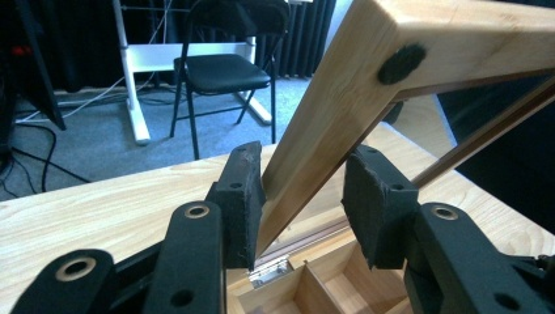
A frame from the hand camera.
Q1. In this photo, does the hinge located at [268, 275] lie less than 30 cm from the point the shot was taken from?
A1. Yes

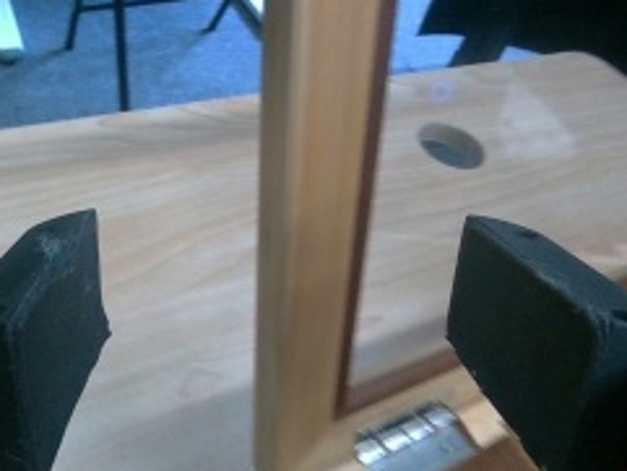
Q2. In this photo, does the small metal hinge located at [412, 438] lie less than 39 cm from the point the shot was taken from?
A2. Yes

